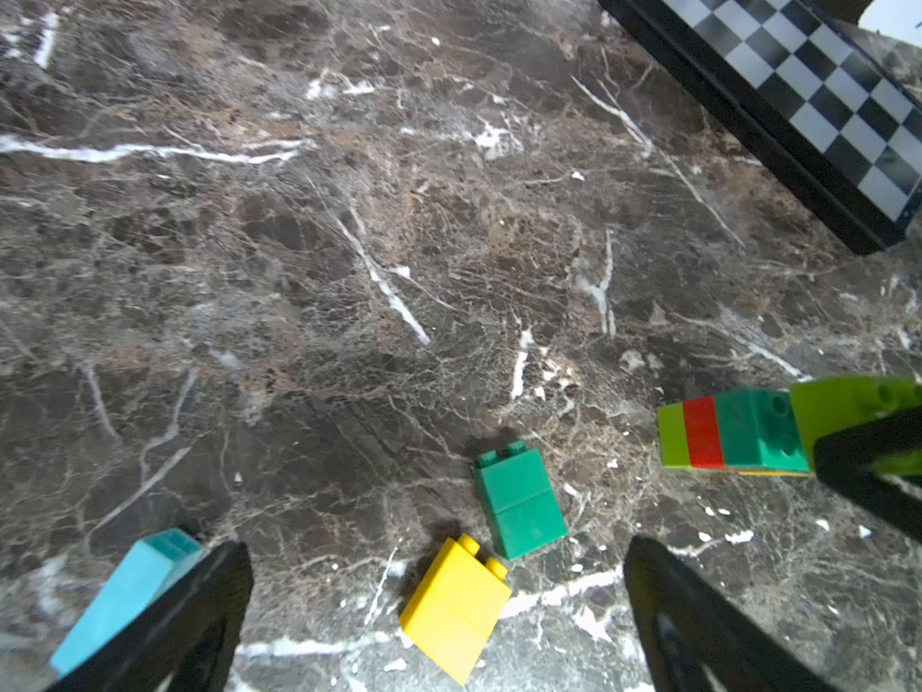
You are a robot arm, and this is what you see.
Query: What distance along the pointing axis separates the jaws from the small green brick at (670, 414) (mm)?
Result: I'd say 109 millimetres.
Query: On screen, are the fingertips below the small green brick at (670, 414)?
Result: Yes.
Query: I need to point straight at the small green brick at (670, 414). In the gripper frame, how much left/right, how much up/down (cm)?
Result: Go 13.1 centimetres to the right and 4.4 centimetres down.
